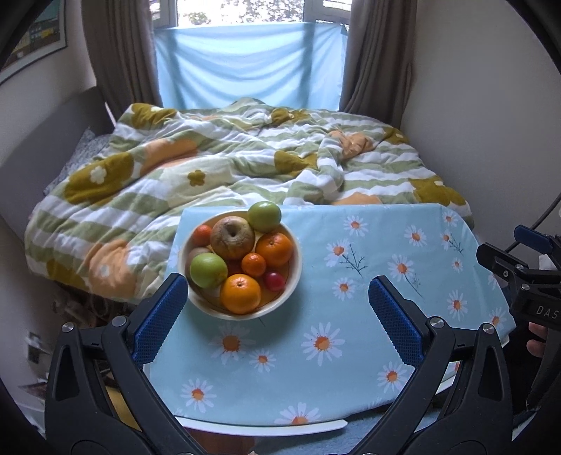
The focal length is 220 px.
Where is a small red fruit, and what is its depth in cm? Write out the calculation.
Location: (273, 280)
Edges: (263, 281), (285, 281)
Size in pixels = 285 - 263 = 22 px
Actual size ≈ 3.2 cm
Depth = focal length × actual size / size in pixels = 220 × 3.2 / 22 = 32.0 cm
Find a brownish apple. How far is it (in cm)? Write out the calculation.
Location: (232, 236)
Edges: (218, 220), (245, 254)
Size in pixels = √((245 - 218)² + (254 - 220)²) = 43 px
Actual size ≈ 6.6 cm
Depth = focal length × actual size / size in pixels = 220 × 6.6 / 43 = 33.8 cm
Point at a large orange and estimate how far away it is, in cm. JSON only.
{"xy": [240, 291], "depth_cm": 27.0}
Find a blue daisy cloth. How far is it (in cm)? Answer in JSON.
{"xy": [320, 359], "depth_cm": 25.5}
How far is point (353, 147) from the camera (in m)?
0.915
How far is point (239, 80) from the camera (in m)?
1.267
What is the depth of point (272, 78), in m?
1.277
